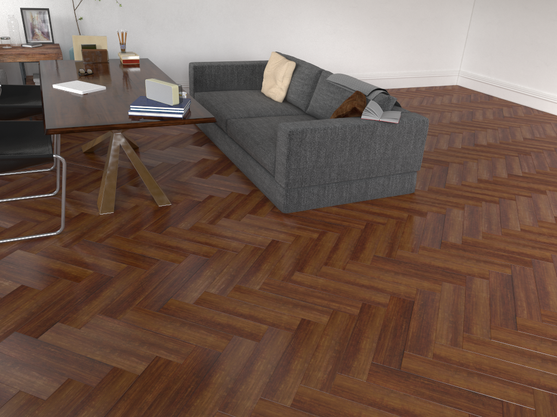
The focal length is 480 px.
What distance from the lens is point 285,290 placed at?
2.75m

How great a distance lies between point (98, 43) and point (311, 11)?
328 cm

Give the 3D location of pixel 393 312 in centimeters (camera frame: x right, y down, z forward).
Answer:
(62, 51, 262)

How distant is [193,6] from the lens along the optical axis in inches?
238

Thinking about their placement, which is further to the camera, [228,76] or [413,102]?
[413,102]

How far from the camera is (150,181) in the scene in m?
3.74

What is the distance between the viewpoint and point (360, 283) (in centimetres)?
285

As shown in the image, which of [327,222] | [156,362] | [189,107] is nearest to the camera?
[156,362]

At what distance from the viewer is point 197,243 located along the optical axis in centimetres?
316

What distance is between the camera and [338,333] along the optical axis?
2443mm

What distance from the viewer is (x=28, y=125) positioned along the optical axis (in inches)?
134

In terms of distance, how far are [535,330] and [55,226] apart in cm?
300

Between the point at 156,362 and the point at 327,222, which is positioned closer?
the point at 156,362

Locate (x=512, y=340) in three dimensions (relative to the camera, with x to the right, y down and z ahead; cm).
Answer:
(119, 62, 247)

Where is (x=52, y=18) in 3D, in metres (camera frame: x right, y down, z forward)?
(-2.56, -2.28, 5.47)

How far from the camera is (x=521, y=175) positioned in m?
4.57

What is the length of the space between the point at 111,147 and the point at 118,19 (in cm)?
268

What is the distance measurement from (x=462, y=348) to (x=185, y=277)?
5.06 ft

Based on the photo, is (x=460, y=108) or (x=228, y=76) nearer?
(x=228, y=76)

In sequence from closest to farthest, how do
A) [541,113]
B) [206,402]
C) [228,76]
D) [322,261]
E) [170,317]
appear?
[206,402]
[170,317]
[322,261]
[228,76]
[541,113]

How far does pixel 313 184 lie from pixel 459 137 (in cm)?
279

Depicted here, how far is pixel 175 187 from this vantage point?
394 centimetres

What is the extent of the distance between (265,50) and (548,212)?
4.30 m
